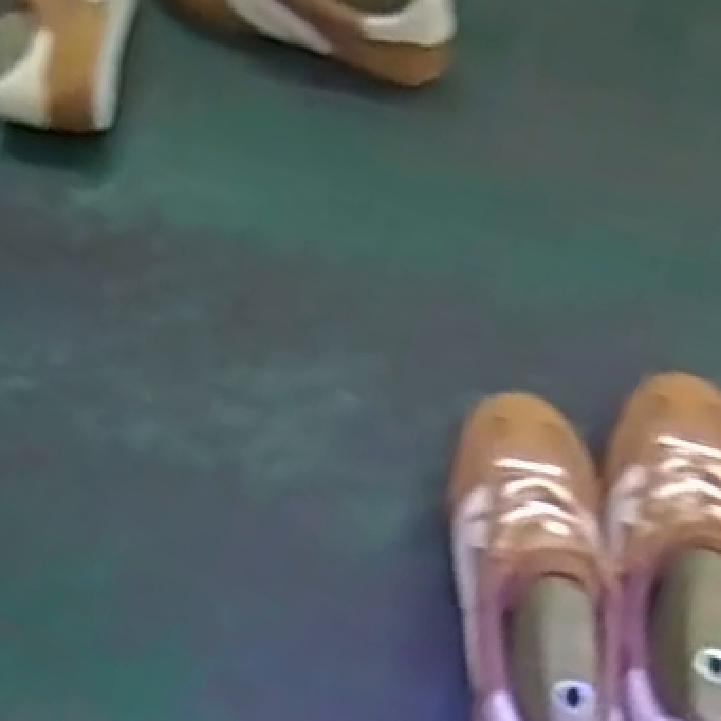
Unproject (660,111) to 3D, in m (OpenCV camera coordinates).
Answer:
(0.216, -0.180, 0.919)

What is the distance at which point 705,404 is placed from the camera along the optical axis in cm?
73.4

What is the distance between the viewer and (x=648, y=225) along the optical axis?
85.7 cm

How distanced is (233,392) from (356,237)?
0.487ft

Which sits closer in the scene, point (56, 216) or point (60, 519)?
point (60, 519)

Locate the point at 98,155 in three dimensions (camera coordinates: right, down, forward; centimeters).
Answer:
(-19.3, -15.0, 89.3)

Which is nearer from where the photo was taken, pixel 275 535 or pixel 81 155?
pixel 275 535

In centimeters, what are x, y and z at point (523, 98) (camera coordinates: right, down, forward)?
(12.0, -19.5, 93.6)

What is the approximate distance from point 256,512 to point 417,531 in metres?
0.095

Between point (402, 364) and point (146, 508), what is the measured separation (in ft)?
0.634

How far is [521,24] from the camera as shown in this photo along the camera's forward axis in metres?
0.986

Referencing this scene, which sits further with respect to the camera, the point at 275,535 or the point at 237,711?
the point at 275,535

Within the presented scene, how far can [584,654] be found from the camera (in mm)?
582

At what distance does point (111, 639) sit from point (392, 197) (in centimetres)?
37.6

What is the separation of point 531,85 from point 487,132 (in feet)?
0.202

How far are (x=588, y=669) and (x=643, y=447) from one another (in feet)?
0.570

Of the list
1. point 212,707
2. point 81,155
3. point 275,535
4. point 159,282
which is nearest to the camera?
point 212,707

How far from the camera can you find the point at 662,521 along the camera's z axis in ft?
2.110

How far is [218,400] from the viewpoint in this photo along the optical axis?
761 mm

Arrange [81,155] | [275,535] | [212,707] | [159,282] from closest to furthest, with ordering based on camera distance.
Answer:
[212,707]
[275,535]
[159,282]
[81,155]

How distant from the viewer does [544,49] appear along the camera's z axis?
970 mm

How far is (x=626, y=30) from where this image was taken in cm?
97.6

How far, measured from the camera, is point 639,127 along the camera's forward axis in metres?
0.911
